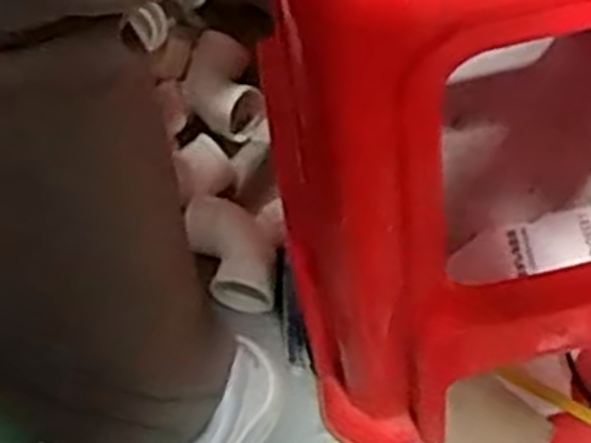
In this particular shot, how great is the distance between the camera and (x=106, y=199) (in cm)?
41.0

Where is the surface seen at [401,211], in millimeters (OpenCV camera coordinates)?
(62, -6, 532)

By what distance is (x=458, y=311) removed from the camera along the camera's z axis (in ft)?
2.016

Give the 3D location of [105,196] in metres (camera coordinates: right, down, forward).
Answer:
(-0.079, -0.011, 0.408)

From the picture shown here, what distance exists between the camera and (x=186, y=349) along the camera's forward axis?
0.524 meters

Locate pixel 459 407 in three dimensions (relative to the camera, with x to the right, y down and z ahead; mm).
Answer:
(133, 149, 729)

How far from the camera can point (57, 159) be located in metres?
0.378

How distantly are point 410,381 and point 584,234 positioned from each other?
0.221 metres

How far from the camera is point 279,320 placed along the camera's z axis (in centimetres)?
80.4

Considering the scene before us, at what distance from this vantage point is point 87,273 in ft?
1.442

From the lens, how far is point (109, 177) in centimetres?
40.2

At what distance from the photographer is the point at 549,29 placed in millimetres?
430

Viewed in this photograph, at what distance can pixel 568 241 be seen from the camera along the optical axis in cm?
79.0
